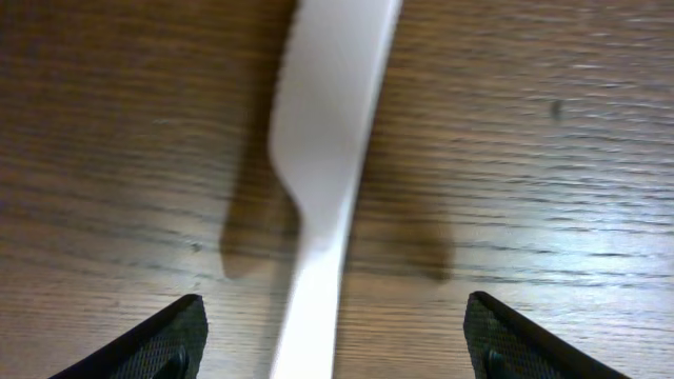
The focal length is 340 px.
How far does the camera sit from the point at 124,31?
7.9 cm

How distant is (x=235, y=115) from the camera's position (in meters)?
0.086

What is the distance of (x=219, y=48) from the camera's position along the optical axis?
80mm

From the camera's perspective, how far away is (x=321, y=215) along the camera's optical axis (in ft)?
0.317

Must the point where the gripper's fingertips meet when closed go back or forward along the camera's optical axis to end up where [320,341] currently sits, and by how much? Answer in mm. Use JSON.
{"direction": "forward", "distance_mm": 21}

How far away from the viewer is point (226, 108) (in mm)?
86

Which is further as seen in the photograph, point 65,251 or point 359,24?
point 65,251

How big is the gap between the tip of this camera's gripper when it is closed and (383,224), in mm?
28

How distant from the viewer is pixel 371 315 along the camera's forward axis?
0.114m

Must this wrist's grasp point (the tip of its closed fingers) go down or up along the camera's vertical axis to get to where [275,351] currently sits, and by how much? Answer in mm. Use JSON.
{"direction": "down", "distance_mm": 23}

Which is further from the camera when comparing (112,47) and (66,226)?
(66,226)

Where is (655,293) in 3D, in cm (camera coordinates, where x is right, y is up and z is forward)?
(9.9, -3.2, 10.6)

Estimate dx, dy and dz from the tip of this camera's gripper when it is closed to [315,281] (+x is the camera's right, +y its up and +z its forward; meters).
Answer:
(-0.006, 0.006, 0.009)

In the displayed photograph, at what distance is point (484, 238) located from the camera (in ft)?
0.326

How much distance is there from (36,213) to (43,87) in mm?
40

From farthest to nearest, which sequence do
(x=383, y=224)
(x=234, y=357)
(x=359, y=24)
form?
(x=234, y=357)
(x=383, y=224)
(x=359, y=24)

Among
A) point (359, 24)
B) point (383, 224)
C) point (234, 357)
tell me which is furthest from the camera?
point (234, 357)

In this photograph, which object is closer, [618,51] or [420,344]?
[618,51]

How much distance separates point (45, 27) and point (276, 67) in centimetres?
5.5

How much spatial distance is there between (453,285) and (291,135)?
0.224ft

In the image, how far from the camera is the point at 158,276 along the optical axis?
10.8 cm

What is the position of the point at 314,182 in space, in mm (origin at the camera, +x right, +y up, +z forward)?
(-6, 2, 93)

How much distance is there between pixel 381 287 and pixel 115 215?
0.084 m

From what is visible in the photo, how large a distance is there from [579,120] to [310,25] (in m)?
0.070

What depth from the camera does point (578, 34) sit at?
0.076m

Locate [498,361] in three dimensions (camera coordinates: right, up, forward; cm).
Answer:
(3.7, -4.0, 7.9)
